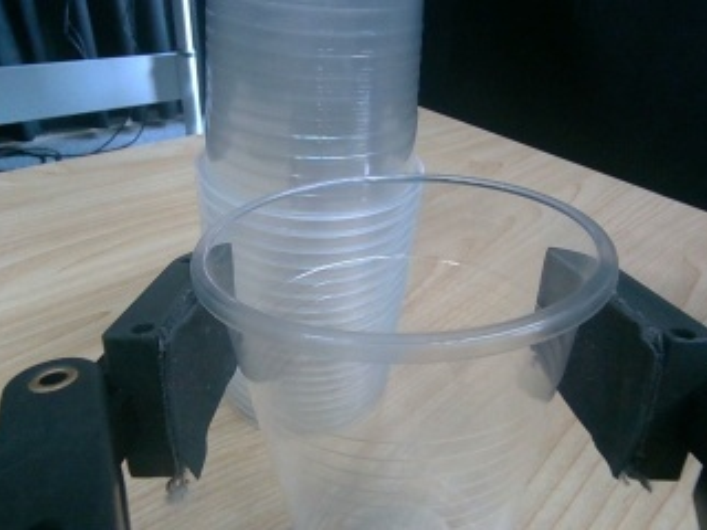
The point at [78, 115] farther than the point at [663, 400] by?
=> 1809 millimeters more distance.
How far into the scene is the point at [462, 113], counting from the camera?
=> The point at [462, 113] sits about 1408 millimeters away.
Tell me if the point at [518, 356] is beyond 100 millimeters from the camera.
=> Nope.
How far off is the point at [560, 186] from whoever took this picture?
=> Its depth is about 385 millimeters.
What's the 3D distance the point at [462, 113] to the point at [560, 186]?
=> Around 1103 millimeters, point to point.
